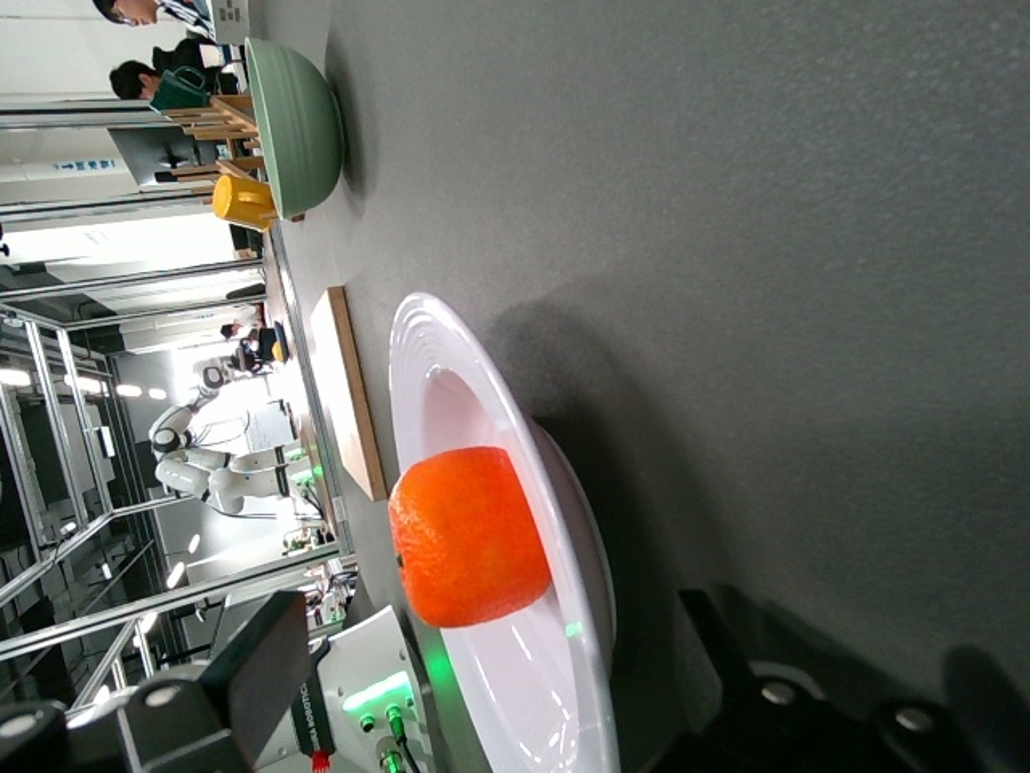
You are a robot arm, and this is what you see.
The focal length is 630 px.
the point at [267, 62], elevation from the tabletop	1.9 inches
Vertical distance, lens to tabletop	3.7 inches
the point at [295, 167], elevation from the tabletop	1.7 inches
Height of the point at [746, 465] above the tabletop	0.0 inches
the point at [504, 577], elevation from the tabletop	1.2 inches
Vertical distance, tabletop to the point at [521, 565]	1.0 inches
